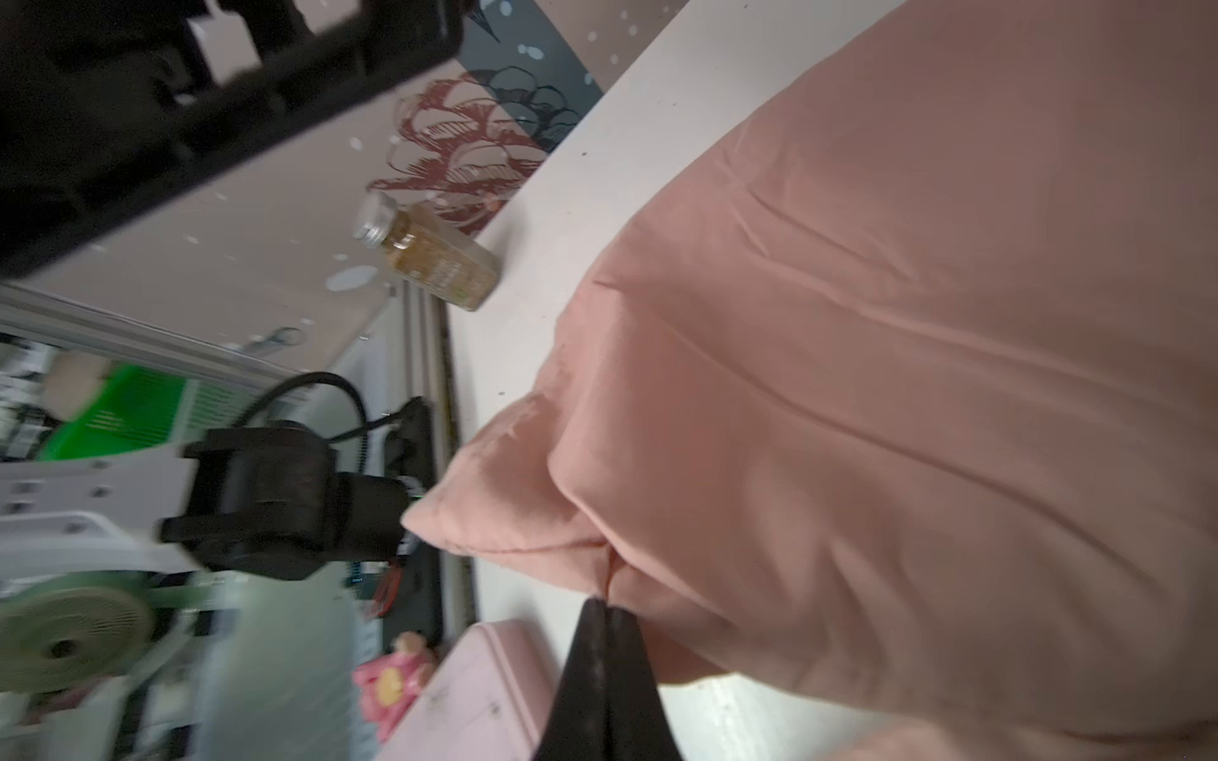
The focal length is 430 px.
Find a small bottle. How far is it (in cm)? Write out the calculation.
Pixel: (429, 249)
Edges: (406, 277), (444, 221)
Span in the image = √((444 - 406)² + (277 - 221)²) = 68 px
True span ≈ 5.7 cm
Depth = focal length · true span / span in the image = 430 · 5.7 / 68 = 36.0 cm
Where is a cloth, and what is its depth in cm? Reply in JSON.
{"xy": [856, 442], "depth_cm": 15.7}
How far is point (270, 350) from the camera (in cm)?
58.9
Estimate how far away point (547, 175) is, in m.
0.41
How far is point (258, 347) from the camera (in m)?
0.58
